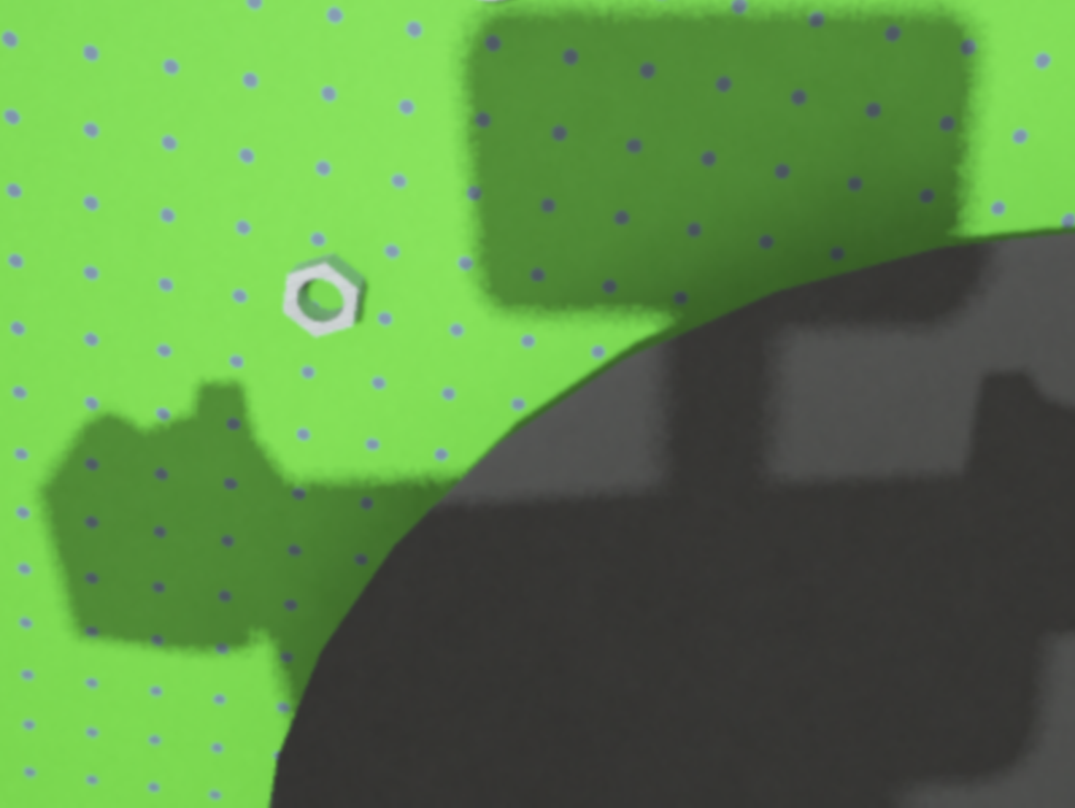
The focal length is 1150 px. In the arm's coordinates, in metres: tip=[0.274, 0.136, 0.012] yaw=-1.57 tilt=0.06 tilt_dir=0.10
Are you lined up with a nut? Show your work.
Nut: pixel (309, 309)
Spot straight below the gripper: (564, 289)
Error right in the image: about -0.036 m
Error up in the image: about -0.001 m
Image right, in the arm's axes = (cos(yaw), sin(yaw)) = (cos(-1.57), sin(-1.57)) = (0.001, -1.000)
Image up, in the arm's axes = (-sin(yaw), cos(yaw)) = (1.000, 0.001)
Move = error right * image right + error up * image up = -0.036 * (0.001, -1.000) + (-0.001) * (1.000, 0.001) = (-0.001, 0.036) m
Target = tip + move = (0.274, 0.136) + (-0.001, 0.036) = (0.273, 0.172) m
Length of the move = sqrt((-0.001)^2 + 0.036^2) = 0.036 m
Lined up (within 0.02 m)? 0.036 >= 0.02, so no
